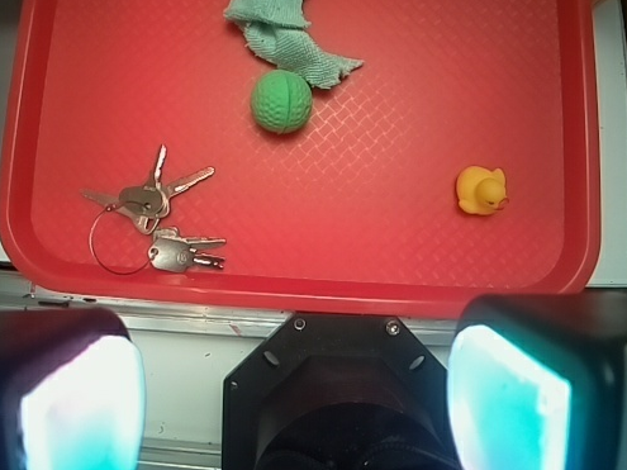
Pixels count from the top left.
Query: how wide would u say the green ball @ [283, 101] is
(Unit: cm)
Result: 4.3 cm
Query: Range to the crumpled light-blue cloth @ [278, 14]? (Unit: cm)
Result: 30.1 cm
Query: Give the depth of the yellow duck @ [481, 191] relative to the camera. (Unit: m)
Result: 0.285 m
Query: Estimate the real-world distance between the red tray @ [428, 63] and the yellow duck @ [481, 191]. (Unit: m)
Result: 0.102 m
